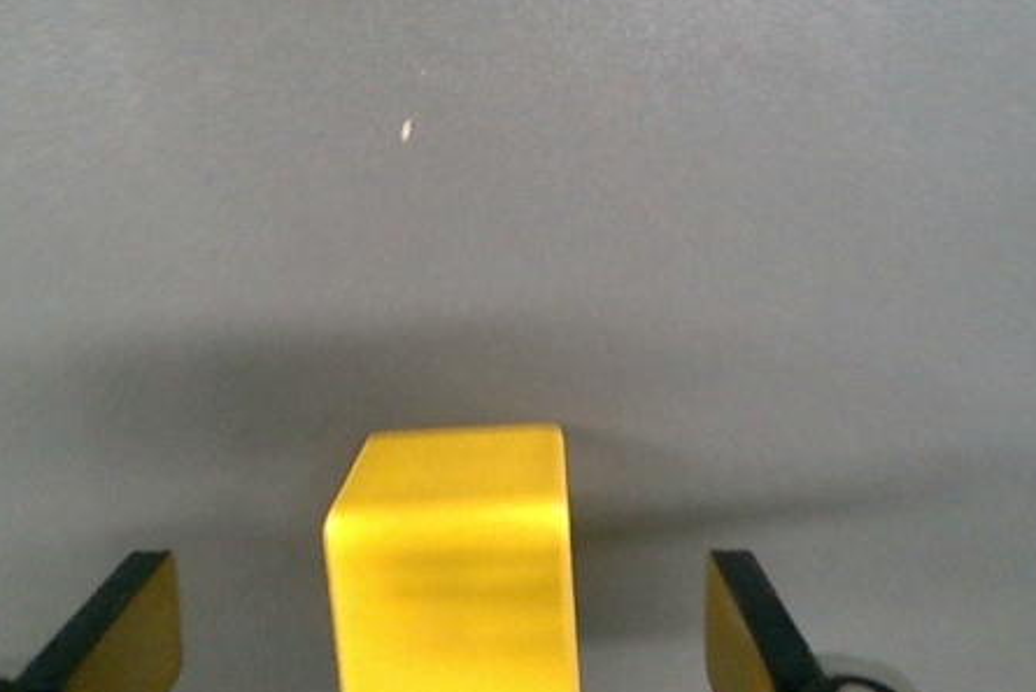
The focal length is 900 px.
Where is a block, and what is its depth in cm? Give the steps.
Position in the image: (450, 613)
Edges: (328, 590), (572, 576)
Apparent size = sqrt((572 - 328)^2 + (590 - 576)^2) = 244 px
Actual size ≈ 4.9 cm
Distance = focal length * actual size / apparent size = 900 * 4.9 / 244 = 18.1 cm
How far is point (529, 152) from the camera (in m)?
0.22
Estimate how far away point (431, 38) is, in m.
0.22
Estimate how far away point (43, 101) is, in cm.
22.3
